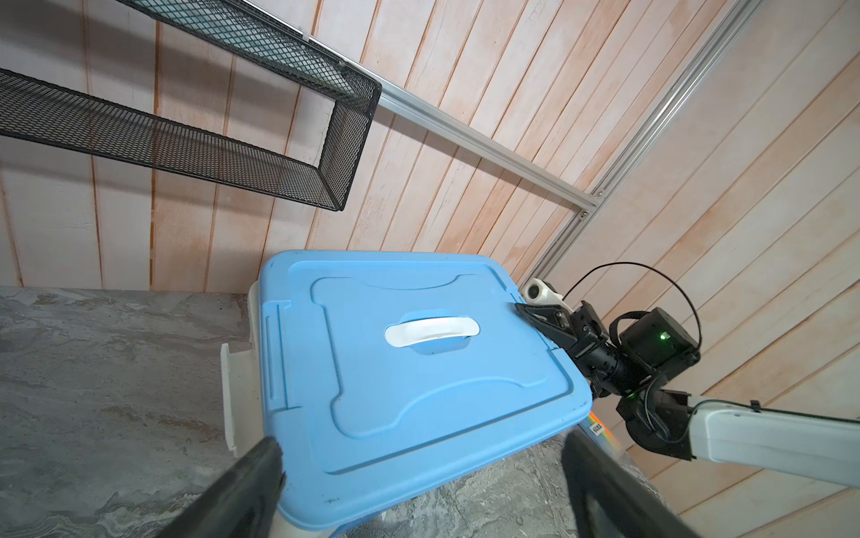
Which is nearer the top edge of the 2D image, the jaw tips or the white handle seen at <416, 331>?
The white handle seen at <416, 331> is nearer the top of the 2D image than the jaw tips.
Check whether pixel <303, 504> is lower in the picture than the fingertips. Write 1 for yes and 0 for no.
1.
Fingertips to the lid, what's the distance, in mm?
I'd put it at 182 mm.
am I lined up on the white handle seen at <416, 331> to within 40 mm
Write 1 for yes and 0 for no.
0
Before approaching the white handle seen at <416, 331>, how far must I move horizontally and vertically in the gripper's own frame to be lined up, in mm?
The gripper should go 1 mm to the left and 101 mm down.
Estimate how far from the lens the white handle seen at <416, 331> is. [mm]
That's 315 mm.
